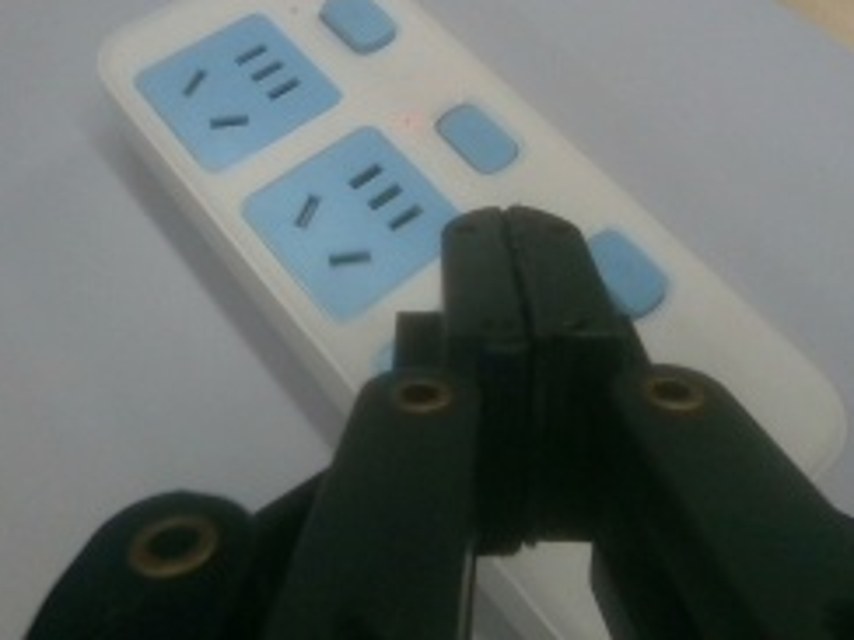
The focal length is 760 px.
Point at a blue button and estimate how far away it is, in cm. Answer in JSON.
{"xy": [470, 131], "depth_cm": 16.9}
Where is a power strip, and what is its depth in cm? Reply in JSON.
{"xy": [330, 131], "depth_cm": 16.6}
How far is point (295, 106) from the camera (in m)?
0.168
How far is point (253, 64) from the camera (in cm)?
17.3
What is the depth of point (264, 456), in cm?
16.1
